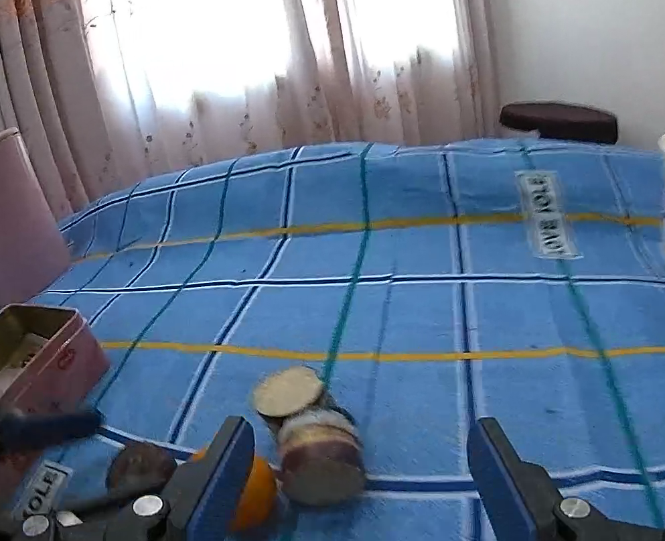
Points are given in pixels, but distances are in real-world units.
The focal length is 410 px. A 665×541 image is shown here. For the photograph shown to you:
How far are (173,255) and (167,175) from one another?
0.480ft

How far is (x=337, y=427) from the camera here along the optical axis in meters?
0.152

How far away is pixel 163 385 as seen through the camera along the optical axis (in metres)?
0.232

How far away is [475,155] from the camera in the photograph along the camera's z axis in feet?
1.126

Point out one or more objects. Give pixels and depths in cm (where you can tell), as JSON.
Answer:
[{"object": "dark fruit", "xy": [139, 466], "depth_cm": 15.4}, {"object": "orange", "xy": [256, 492], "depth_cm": 13.8}, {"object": "tin", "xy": [19, 365]}]

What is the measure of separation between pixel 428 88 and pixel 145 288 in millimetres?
1879

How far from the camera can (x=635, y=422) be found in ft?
0.460

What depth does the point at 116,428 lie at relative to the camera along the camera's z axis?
0.678 feet

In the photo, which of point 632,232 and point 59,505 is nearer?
point 59,505

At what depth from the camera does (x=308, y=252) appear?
0.346 meters

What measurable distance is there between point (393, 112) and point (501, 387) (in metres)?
1.689

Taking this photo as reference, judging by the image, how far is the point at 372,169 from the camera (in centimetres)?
36.9

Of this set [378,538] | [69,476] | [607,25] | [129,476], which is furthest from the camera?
[607,25]

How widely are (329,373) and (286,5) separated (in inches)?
54.31

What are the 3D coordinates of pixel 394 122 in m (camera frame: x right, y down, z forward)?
(0.258, -0.648, 1.696)

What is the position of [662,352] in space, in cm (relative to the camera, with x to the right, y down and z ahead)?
(18.3, 4.0, 17.1)

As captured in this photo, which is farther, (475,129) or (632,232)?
(475,129)

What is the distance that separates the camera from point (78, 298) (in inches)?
14.80
